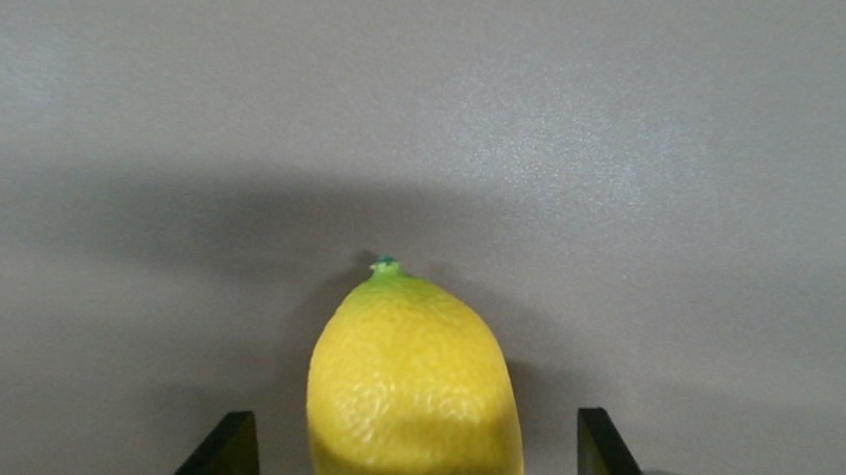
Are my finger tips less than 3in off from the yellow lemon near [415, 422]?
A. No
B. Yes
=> B
